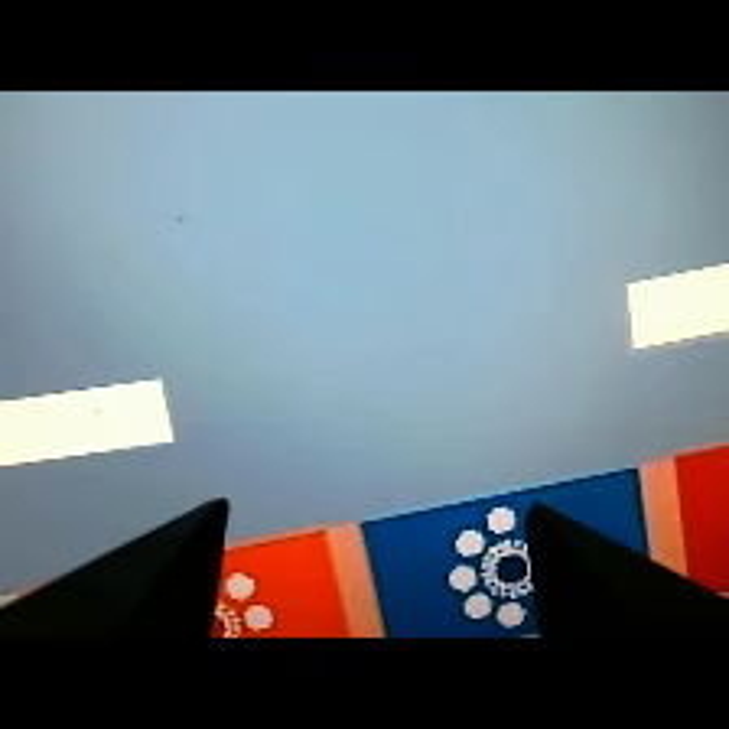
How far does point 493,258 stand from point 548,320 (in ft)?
0.122

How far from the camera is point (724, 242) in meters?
0.331

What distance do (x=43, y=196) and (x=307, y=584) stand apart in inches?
8.30

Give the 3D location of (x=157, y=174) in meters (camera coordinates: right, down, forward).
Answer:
(-0.076, -0.085, 0.324)

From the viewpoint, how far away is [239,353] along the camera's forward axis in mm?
346

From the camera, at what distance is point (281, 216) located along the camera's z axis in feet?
1.079

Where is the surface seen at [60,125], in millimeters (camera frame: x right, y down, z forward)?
(-114, -103, 317)

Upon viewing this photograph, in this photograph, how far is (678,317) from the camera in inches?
13.39

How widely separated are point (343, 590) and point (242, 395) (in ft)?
0.353

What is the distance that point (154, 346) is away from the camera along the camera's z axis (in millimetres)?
345

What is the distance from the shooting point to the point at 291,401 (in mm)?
351

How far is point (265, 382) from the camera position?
34.9 centimetres

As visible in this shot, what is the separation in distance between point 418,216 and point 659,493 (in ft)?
0.558

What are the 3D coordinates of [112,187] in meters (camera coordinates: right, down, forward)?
(-0.095, -0.080, 0.325)

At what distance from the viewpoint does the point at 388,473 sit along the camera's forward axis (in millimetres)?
360

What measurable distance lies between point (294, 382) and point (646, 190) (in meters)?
0.170

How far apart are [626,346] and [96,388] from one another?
0.775 ft

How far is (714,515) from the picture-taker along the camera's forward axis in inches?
14.33
